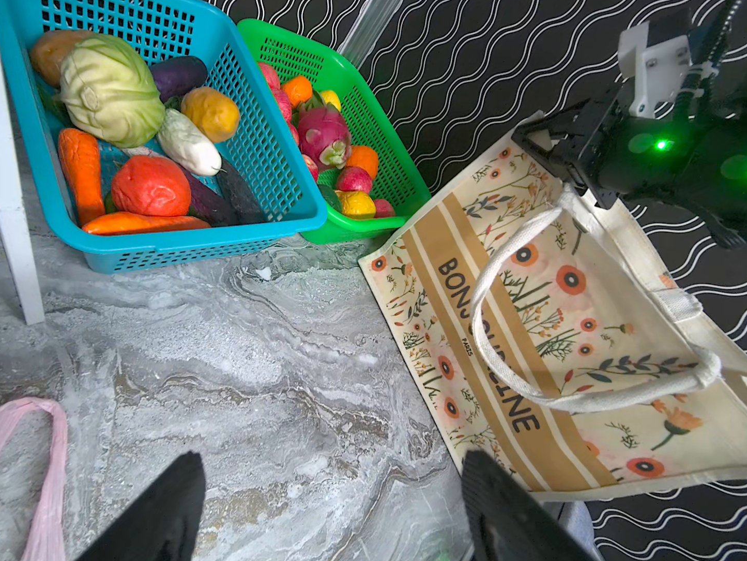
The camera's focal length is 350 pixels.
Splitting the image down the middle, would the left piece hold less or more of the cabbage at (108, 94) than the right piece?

More.

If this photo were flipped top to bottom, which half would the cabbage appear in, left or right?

Left.

